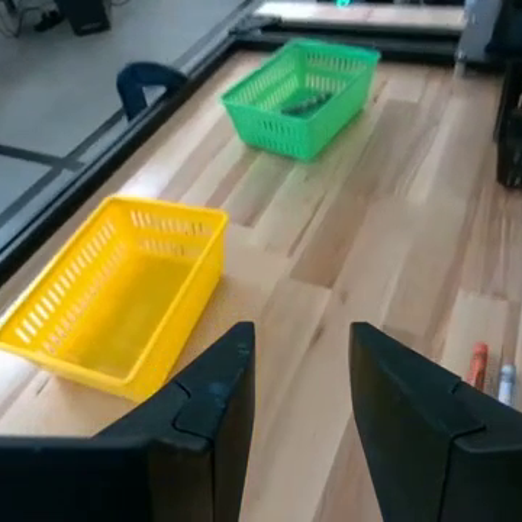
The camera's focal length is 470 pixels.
Question: If one arm comes in from the left edge of the photo and another from the right, which arm is farther from the grey-white crayon, right or left?
Answer: Left.

Question: Seen from the wrist camera, if the arm fetches the grey-white crayon and brings it back to the gripper's starting point, is the trip back a move to the left?
Answer: Yes.

